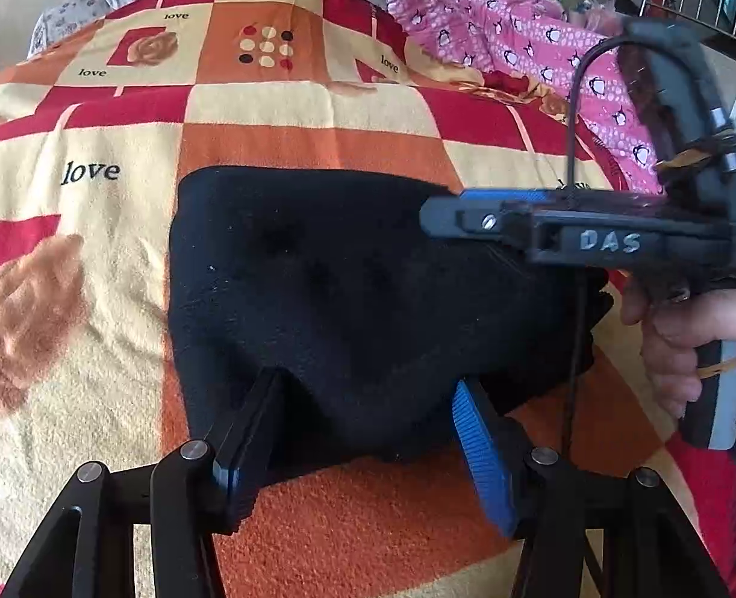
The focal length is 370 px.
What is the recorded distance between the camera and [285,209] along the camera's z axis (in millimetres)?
149

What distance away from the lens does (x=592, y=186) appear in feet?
1.300

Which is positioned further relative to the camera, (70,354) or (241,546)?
(70,354)

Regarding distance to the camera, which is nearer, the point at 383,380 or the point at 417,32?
the point at 383,380

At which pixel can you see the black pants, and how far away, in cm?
(349, 299), 13.1 cm

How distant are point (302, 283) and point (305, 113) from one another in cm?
24.4

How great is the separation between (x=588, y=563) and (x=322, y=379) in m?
0.138

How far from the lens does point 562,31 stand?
0.758 metres

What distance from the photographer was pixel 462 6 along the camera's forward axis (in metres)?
0.954

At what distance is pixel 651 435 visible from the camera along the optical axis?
0.161 m

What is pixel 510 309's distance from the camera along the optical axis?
0.127 m

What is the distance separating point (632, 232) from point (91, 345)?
221 millimetres

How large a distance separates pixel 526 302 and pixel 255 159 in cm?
23.2

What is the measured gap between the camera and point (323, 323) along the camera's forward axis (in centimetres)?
12.3

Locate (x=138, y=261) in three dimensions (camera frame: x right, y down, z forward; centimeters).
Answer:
(-13.5, -2.2, 18.8)

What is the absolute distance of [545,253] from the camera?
0.099 metres

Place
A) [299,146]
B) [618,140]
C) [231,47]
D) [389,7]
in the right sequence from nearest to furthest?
1. [299,146]
2. [231,47]
3. [618,140]
4. [389,7]

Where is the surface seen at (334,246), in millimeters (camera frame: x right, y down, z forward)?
(-13, -21, 144)
